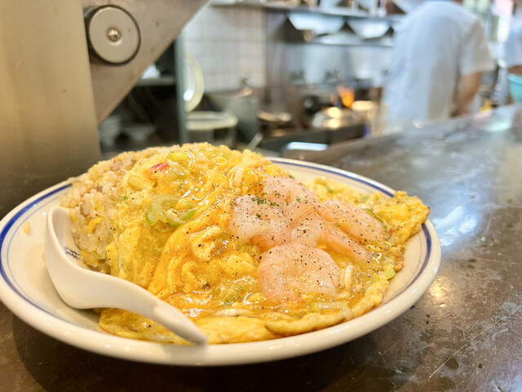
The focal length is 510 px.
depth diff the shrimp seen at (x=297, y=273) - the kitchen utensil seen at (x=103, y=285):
4.6 cm
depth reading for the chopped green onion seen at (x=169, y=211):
33.5 cm
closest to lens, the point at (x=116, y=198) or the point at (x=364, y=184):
The point at (x=116, y=198)
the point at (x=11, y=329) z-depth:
31.2 cm
